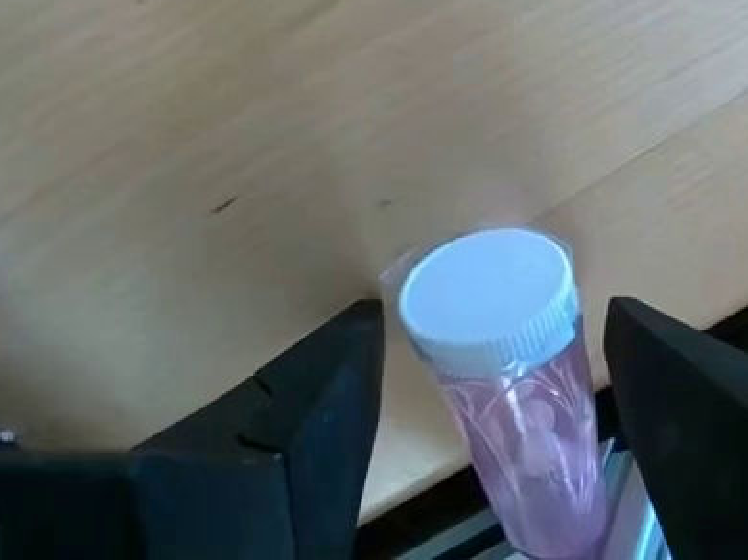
Operator: What is the full left/right, up/down, forward/back move of the jaws toward the pink bottle at <534, 434> (millimeters)?
Robot: right by 9 millimetres, down by 17 millimetres, back by 7 millimetres
